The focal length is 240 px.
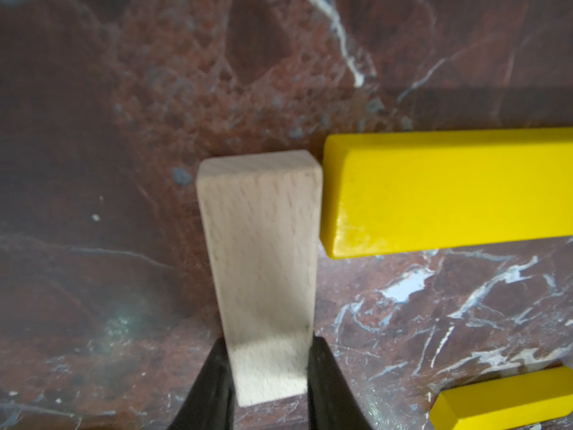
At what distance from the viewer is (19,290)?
0.228 feet

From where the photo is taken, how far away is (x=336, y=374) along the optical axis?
7.4cm

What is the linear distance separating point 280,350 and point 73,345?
76 millimetres

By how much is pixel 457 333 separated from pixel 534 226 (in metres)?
0.073

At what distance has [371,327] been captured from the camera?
111mm

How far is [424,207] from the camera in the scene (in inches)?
2.61

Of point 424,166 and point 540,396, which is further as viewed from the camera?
point 540,396

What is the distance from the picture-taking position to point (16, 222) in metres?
0.060

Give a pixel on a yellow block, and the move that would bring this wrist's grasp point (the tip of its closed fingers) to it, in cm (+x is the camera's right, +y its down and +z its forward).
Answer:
[449,194], offset (4.8, -5.5, -2.9)

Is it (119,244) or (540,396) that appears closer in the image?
(119,244)

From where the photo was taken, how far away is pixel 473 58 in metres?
0.066

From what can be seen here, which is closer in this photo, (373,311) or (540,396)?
(373,311)

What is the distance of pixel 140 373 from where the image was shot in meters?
0.097

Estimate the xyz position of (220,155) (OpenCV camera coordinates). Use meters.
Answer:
(-0.018, -0.015, 0.064)

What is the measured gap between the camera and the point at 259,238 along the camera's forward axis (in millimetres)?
60

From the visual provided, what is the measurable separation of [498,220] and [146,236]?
10.4 centimetres

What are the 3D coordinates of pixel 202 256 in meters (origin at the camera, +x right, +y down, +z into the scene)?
(-0.027, 0.013, 0.077)

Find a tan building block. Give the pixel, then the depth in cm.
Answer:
[260, 261], 6.3 cm

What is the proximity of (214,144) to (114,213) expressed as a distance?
0.034m
